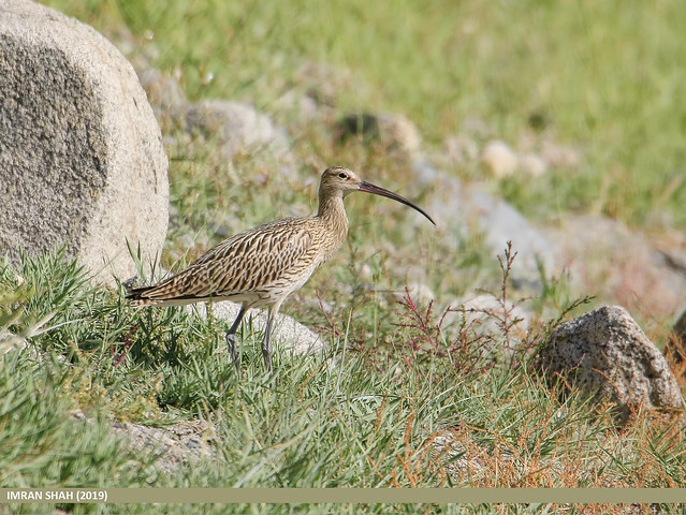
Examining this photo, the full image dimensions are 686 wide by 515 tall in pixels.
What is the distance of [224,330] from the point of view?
12672mm

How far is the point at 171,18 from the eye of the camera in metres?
21.8

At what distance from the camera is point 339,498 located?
9.00 meters

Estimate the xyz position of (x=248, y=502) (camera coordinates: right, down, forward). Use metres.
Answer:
(-0.40, 1.05, 8.52)

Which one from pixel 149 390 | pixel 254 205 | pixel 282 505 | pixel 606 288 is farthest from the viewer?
pixel 606 288

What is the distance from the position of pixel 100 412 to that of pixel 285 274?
3590 millimetres

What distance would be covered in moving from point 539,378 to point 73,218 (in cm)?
324

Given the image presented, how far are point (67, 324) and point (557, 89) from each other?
18840mm

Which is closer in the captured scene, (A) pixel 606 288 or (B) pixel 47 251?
(B) pixel 47 251

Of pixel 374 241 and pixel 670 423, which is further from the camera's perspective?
pixel 374 241

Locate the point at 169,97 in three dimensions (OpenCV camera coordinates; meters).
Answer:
(-1.59, -1.47, 18.23)

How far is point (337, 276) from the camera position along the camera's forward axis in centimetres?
1606

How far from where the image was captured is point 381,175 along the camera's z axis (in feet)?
66.4

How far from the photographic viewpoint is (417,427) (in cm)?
1055

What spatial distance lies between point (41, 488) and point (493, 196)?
15052 mm

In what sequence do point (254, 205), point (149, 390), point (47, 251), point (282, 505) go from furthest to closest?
point (254, 205) > point (47, 251) > point (149, 390) > point (282, 505)

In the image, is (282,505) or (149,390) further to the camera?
(149,390)

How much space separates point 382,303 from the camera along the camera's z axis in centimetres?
1573

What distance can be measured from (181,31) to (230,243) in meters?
9.48

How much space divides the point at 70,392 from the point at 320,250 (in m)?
4.00

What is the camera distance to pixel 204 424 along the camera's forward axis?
407 inches

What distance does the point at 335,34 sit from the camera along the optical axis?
26469 millimetres

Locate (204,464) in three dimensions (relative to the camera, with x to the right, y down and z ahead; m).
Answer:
(-0.63, 0.94, 9.12)
